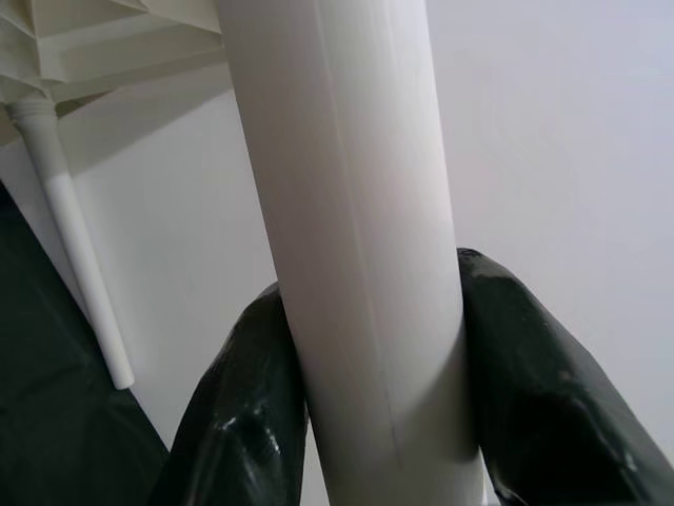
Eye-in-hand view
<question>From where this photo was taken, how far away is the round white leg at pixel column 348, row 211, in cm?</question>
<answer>6.1 cm</answer>
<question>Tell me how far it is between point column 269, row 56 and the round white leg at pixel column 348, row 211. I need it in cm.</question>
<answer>2.5 cm</answer>
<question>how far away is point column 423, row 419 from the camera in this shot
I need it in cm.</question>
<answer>6.7 cm</answer>
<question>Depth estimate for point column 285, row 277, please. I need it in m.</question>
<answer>0.070 m</answer>
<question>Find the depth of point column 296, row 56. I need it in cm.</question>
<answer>5.9 cm</answer>
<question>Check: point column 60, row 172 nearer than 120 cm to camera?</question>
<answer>Yes</answer>
